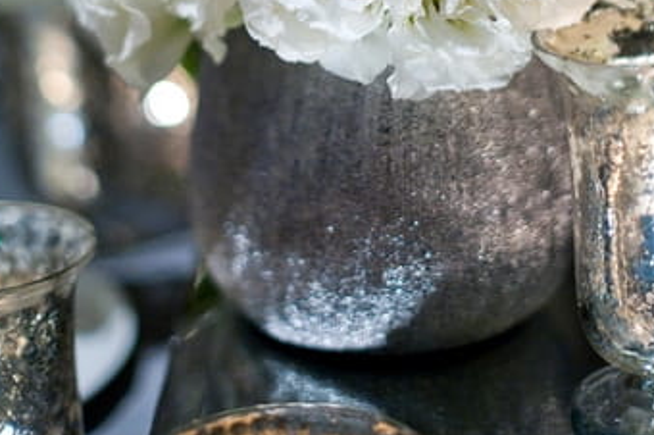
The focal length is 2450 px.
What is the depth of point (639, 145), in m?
0.756
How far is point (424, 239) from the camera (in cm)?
79.3
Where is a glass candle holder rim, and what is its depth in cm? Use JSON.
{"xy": [277, 412], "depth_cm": 69.7}
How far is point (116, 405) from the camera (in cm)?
91.3
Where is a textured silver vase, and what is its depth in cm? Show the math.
Pixel: (377, 204)
Edges: (189, 174), (570, 239)
Span in the image = sqrt((570 - 189)**2 + (239 - 174)**2) = 387 px
True span ~ 12.7 cm
Depth = focal length * true span / span in the image = 2450 * 12.7 / 387 = 80.4 cm
